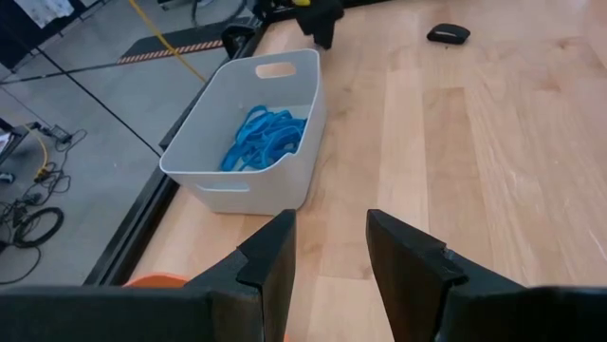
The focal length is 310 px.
1. Depth comparison between point x=535, y=262 and point x=38, y=103: which is farther?
Point x=38, y=103.
2. Work out how far point x=9, y=185 is from the camera's viewpoint. Roughly is fine.
I'd estimate 7 feet.
3. camera-to-point x=72, y=171 minus camera-to-point x=354, y=252? Roughly is fine.
The gap is 6 feet.
